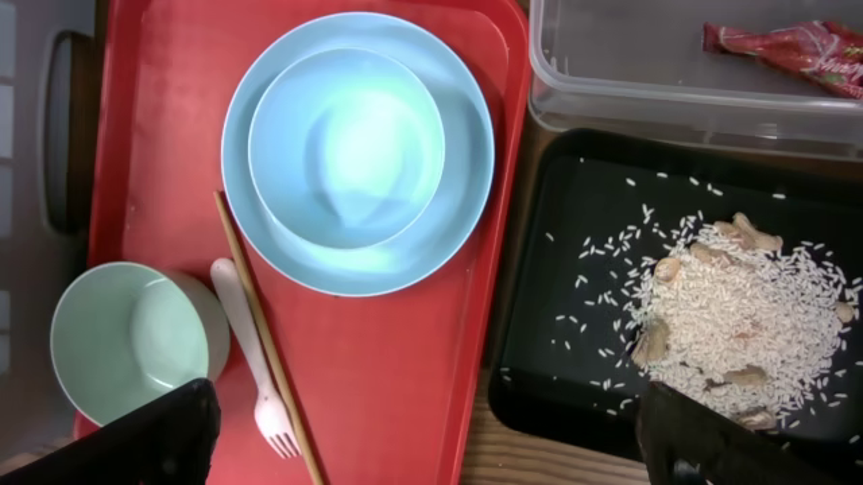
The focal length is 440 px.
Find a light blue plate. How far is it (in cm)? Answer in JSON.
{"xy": [367, 271], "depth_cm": 30.4}
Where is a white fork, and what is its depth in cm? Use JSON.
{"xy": [271, 412], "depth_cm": 31.9}
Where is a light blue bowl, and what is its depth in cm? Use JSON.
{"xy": [345, 136], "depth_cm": 30.3}
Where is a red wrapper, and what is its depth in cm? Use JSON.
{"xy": [813, 49], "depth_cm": 25.4}
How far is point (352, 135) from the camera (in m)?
0.30
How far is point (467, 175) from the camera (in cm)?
28.7
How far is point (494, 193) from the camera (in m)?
0.29
